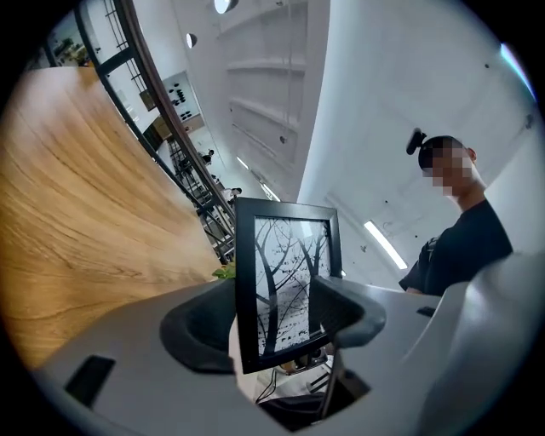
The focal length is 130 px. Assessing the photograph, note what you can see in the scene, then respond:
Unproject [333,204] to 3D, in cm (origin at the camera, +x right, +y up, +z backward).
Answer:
(181.1, 34.0, -362.8)

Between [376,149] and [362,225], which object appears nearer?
[376,149]

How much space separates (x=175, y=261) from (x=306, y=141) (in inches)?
65.50

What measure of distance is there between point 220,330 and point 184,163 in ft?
16.49

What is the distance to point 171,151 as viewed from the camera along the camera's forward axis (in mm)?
3850

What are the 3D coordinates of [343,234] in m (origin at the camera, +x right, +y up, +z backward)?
(2.350, -0.615, -3.934)

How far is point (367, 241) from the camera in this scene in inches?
125.63

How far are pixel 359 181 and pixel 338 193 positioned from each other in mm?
776

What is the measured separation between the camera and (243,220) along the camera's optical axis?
104mm

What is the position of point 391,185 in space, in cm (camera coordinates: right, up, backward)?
(233.2, 61.0, -196.6)

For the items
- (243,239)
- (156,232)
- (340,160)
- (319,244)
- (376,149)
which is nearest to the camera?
(243,239)

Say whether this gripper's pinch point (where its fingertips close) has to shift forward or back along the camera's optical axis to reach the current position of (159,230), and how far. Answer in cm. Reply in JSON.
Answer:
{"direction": "forward", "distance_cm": 21.1}

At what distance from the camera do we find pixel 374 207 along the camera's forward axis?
2571 millimetres

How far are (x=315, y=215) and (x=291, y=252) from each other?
42 mm

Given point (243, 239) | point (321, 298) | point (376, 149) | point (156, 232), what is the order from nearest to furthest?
point (321, 298) < point (243, 239) < point (156, 232) < point (376, 149)

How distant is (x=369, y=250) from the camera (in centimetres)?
324.8

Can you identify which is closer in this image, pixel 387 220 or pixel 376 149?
pixel 376 149

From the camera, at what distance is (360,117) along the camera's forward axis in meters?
1.53

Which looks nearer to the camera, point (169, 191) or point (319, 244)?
point (319, 244)

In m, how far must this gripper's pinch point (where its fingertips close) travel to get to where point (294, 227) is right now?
0.04

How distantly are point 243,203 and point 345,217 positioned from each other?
403.7cm

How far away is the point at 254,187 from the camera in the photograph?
6.03 meters

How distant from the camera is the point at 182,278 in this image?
30.0 cm

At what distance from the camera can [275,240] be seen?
0.11 meters

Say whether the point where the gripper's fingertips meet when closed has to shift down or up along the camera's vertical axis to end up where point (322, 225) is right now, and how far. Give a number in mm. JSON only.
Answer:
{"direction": "up", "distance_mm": 44}

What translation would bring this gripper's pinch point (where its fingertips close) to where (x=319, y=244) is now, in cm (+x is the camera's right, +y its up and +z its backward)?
(3.9, 2.5, -1.2)

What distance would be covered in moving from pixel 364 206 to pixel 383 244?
1.07m
